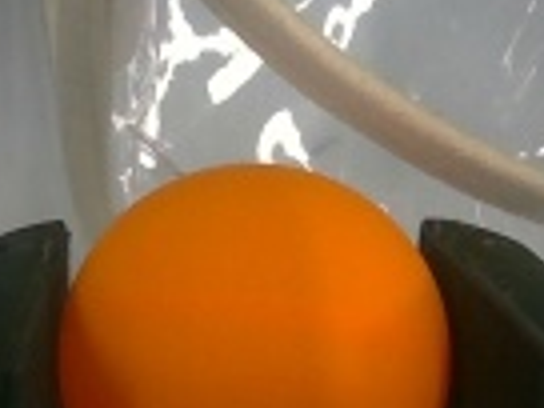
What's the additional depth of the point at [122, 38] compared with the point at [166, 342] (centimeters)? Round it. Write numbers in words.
Twenty-five centimetres.

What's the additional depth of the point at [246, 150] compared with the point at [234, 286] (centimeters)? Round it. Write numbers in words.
Twenty-three centimetres.

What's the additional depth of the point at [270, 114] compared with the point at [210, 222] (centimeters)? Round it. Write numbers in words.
Twenty-three centimetres.

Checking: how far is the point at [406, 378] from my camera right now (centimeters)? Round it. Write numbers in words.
Nine centimetres.

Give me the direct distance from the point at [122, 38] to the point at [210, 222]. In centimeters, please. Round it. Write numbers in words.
Twenty-five centimetres.

